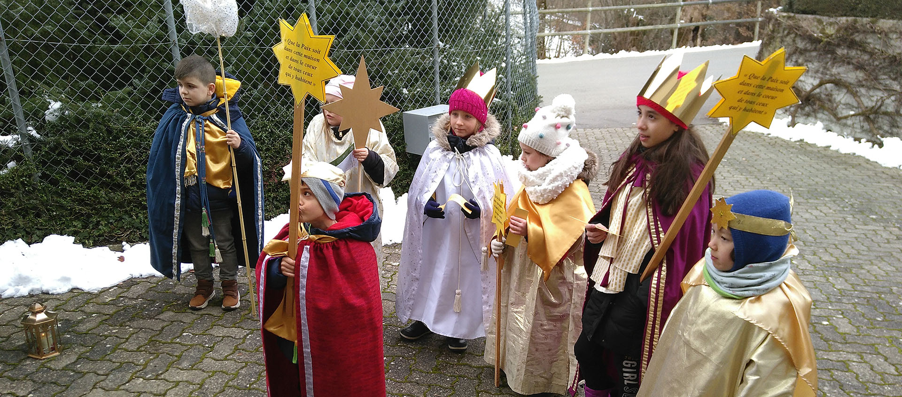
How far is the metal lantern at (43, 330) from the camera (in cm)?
372.9
